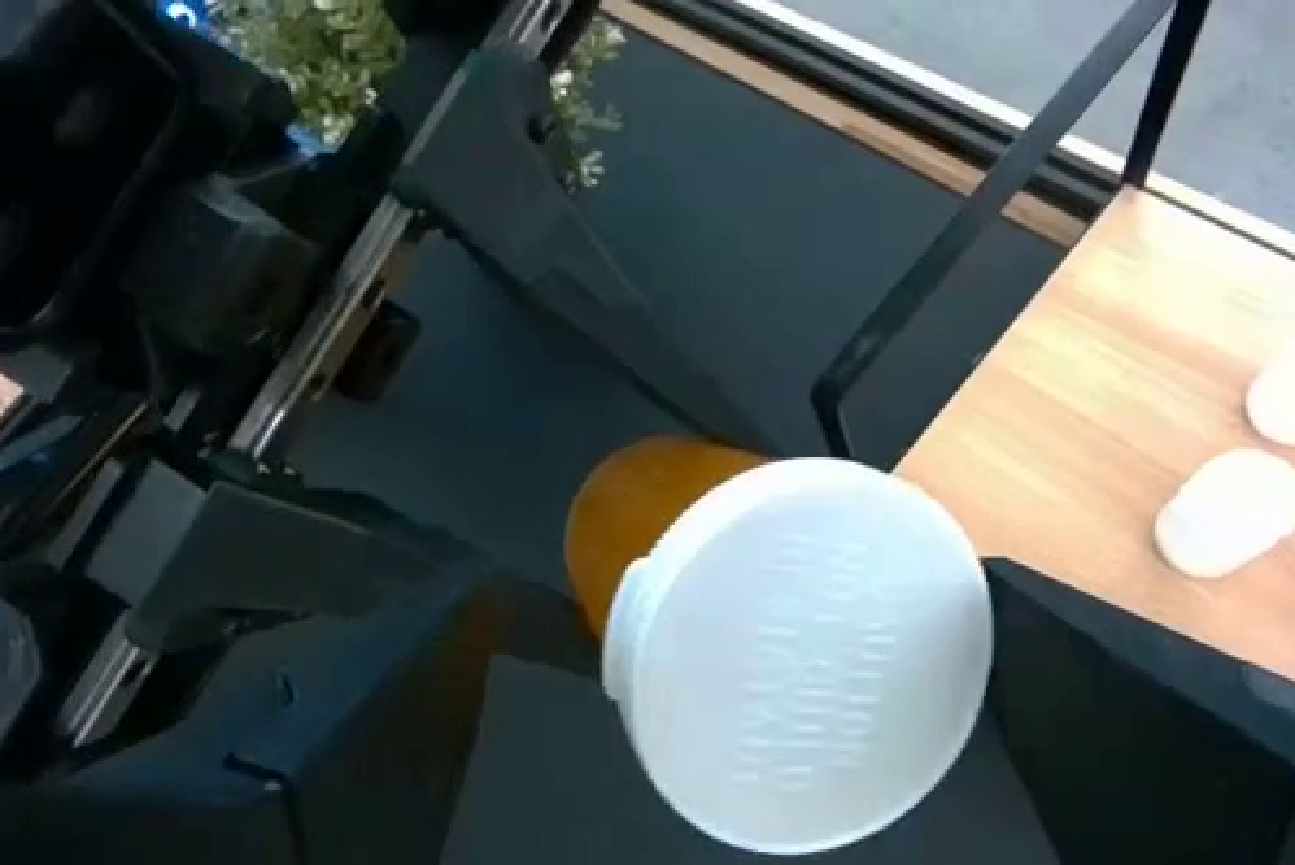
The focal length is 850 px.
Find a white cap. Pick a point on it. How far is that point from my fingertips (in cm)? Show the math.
Where the fingertips would meet: at (753, 611), depth ≈ 10.9 cm
White cap: at (803, 648), depth ≈ 9.0 cm
Forward = object depth - fingertip depth = 9.0 - 10.9 = -1.9 cm
Right of the fingertips ≈ 0.3 cm
Down from the fingertips ≈ 0.1 cm
Total distance = √(forward² + right² + down²) = √((-1.9)² + 0.3² + 0.1²) = 1.9 cm
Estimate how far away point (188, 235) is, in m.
0.123
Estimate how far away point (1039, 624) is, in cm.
8.9
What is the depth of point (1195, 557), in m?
0.310
